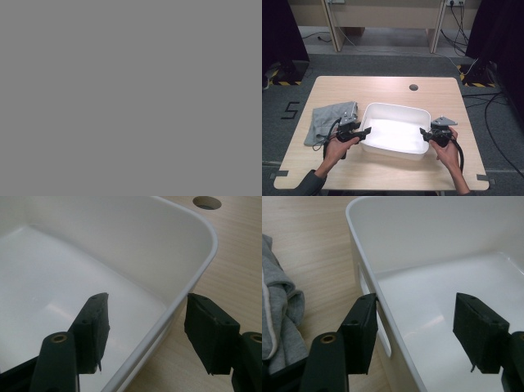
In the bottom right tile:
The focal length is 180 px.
At what distance from the camera does point (424, 360) appear?
Answer:
About 17.2 cm
Can you tell me which is farther away, point (438, 344) or point (426, 291)?
Answer:
Point (426, 291)
Is point (494, 223) farther from the camera than point (352, 298), or is it the other way around?
Answer:
Point (494, 223)
How far is point (310, 290) from me, looking through this camera?
Answer:
About 20.6 cm
Taking 4 cm as the threshold, is point (296, 372) beyond it from the camera?
Answer:
Yes
If I drew a straight line from point (424, 360) to point (426, 291), how long would it be?
Answer:
About 8.7 cm
